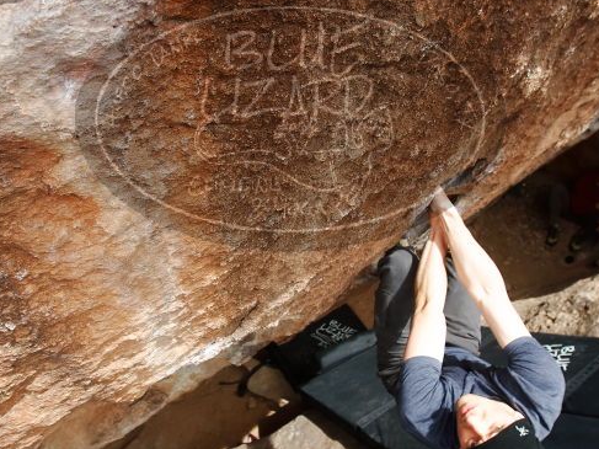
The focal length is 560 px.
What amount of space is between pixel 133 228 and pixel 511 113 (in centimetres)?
111

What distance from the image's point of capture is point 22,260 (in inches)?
45.9

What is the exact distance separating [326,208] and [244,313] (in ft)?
1.40

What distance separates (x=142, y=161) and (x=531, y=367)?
3.37ft

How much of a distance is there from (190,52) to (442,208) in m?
0.95

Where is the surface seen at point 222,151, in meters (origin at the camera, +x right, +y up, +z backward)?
(-0.17, 0.15, -1.22)

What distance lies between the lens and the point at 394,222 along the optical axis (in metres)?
1.76

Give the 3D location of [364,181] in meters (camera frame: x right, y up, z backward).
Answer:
(0.17, 0.11, -1.51)

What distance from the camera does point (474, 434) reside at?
1279mm

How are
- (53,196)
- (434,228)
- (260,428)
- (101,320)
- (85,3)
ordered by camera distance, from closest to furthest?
(85,3) < (53,196) < (101,320) < (434,228) < (260,428)

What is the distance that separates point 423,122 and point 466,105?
0.13 metres

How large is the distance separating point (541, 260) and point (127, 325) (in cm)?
340

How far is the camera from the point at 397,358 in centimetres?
166

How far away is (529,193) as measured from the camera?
4426 mm

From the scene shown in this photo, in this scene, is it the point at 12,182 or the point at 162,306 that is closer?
the point at 12,182

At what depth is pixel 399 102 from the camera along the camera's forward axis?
4.44 ft

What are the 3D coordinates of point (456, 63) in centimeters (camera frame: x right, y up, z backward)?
(37, 38, -135)

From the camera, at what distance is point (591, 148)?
4251 mm

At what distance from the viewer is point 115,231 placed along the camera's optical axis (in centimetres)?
124

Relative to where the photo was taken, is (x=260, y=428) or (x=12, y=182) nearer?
(x=12, y=182)

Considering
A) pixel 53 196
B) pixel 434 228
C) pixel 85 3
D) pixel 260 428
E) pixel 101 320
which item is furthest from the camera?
pixel 260 428

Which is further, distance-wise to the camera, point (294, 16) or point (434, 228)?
point (434, 228)

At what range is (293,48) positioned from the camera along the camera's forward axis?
1112 mm
